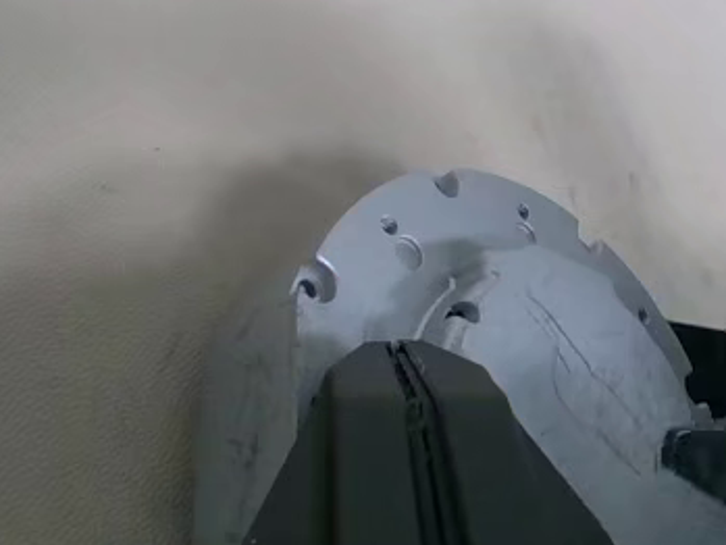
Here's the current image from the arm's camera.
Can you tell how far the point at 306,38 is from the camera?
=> 172 mm
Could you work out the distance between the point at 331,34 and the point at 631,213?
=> 106 mm
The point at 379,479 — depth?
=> 67 mm
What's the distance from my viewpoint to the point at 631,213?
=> 236 mm
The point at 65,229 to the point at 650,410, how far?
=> 94 mm
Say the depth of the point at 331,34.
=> 178 mm
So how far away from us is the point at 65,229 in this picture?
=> 121 mm
